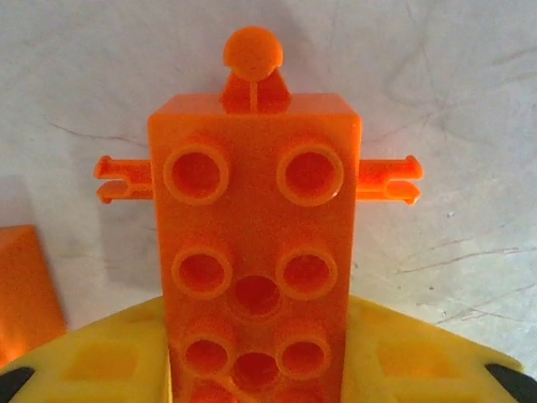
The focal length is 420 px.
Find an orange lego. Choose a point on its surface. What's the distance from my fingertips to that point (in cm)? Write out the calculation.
Where the fingertips would meet: at (256, 321), depth ≈ 9.3 cm
Orange lego: at (254, 225), depth ≈ 6.7 cm
Forward = object depth − fingertip depth = 6.7 − 9.3 = -2.6 cm
Right of the fingertips ≈ -0.1 cm
Down from the fingertips ≈ -2.5 cm
Distance = √(forward² + right² + down²) = √((-2.6)² + (-0.1)² + (-2.5)²) = 3.6 cm
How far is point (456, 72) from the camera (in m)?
0.082
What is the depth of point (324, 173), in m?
0.064
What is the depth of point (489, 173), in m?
0.088
